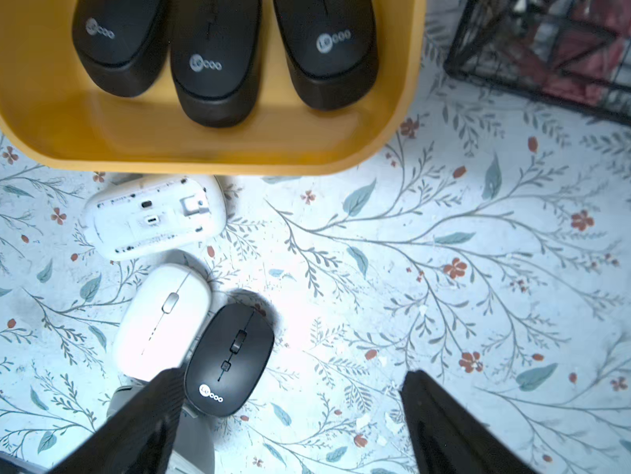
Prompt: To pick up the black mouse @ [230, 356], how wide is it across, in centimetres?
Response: About 5.8 cm across.

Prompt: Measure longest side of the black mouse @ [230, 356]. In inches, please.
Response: 3.7 in or so.

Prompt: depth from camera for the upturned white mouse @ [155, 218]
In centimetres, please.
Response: The upturned white mouse @ [155, 218] sits about 20.1 cm away.

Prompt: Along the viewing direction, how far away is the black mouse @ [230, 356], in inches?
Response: Somewhere near 8.4 in.

